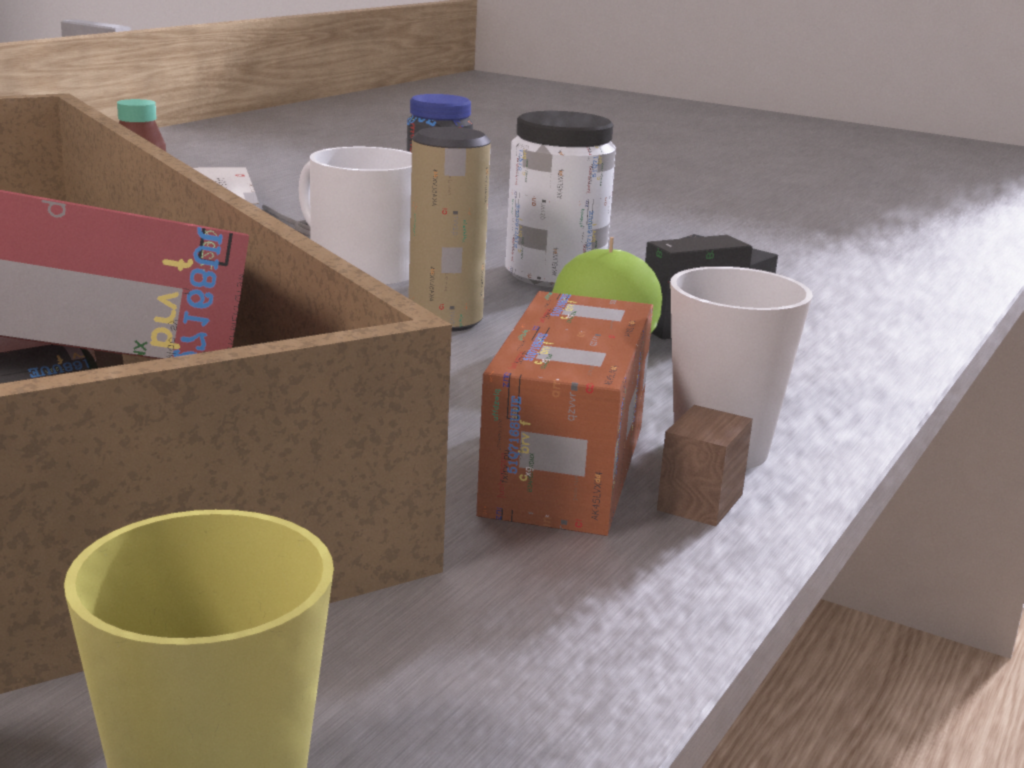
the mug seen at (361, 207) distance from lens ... 945 mm
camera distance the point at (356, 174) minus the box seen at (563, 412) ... 338 mm
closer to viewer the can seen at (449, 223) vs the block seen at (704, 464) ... the block
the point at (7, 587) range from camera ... 464 mm
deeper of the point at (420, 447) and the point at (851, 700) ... the point at (851, 700)
